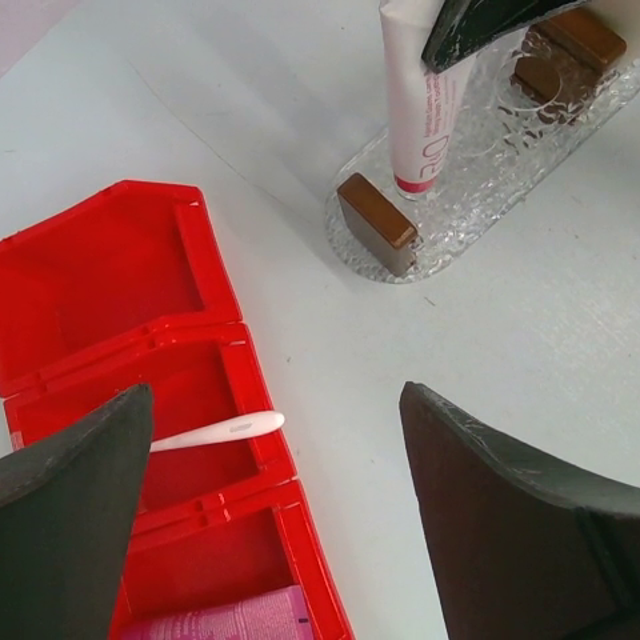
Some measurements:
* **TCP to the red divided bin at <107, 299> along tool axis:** 22.5 cm
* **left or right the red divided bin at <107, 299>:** Left
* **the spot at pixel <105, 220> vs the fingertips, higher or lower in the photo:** Higher
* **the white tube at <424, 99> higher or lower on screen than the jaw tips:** Higher
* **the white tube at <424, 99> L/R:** Right
